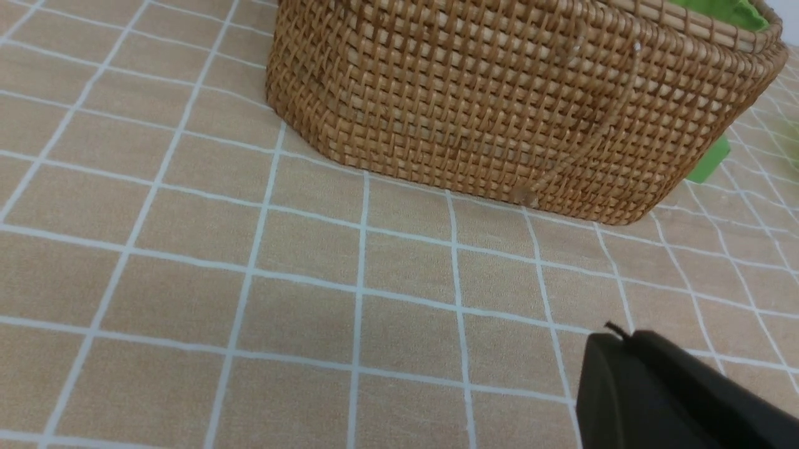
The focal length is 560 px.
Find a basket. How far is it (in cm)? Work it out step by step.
Position in the image: (499, 106)
Edge pixels: (275, 112), (743, 112)
Apparent size = 743 - 275 = 468 px
Actual size ~ 24.4 cm
Depth = focal length * actual size / apparent size = 560 * 24.4 / 468 = 29.2 cm
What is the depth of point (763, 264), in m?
0.376
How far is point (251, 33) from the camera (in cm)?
36.4
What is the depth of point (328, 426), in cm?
20.2
